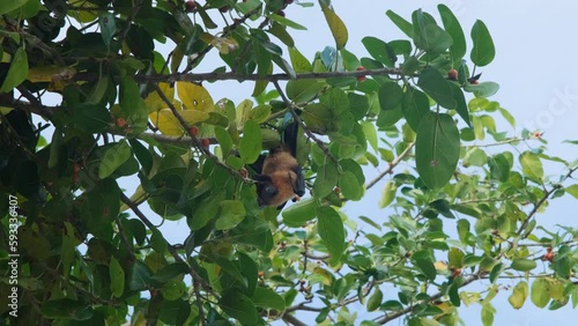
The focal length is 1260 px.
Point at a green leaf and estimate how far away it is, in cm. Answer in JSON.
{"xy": [437, 149], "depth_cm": 269.4}
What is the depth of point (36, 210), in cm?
293.8
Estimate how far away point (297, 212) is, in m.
3.042
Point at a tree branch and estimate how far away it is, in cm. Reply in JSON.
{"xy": [239, 75], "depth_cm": 279.3}
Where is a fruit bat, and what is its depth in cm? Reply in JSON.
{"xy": [280, 172], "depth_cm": 315.9}
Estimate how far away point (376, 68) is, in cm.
274.1
